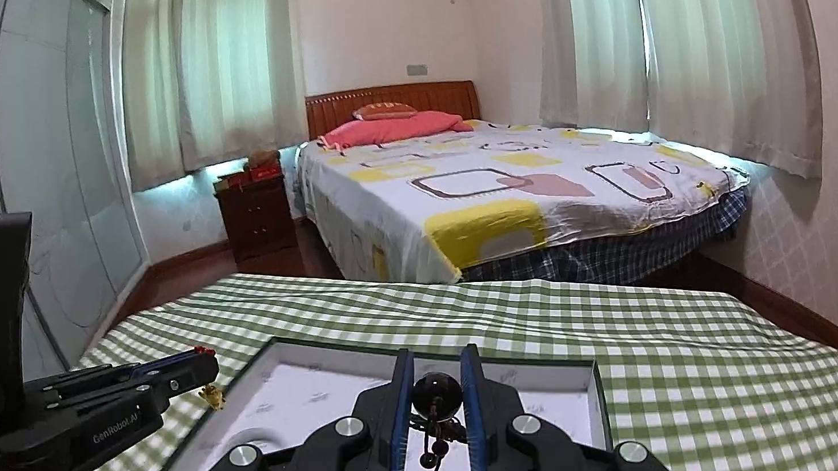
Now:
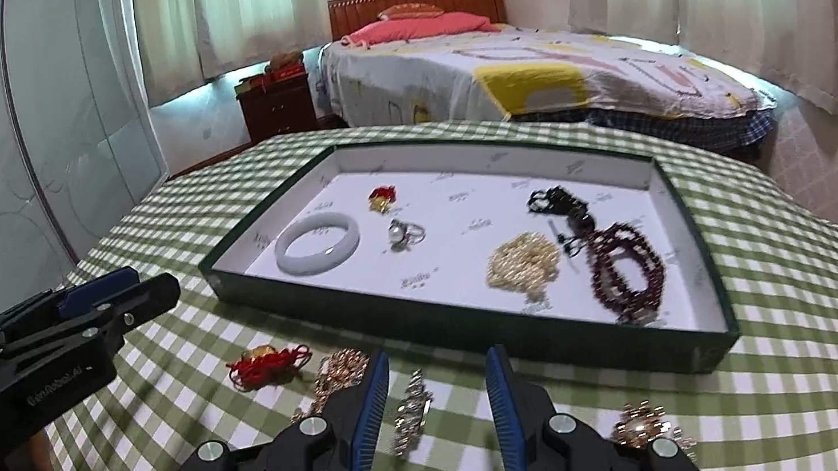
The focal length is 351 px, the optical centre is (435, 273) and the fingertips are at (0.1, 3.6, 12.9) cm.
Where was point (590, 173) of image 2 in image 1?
[525, 380]
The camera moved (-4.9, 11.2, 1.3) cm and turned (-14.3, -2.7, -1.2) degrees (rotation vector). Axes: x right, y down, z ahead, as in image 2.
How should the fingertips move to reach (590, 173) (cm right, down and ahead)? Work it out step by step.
In image 1: (525, 380)
Lens distortion: too large to triangulate
Depth ≈ 28.3 cm
Right of the camera ≈ 14.0 cm
Down from the camera ≈ -9.0 cm
From the fingertips = (right, down, depth) - fingertips = (14.0, -9.0, 28.3) - (0.1, 3.6, 12.9) = (13.9, -12.6, 15.4) cm
Between the fingers? no
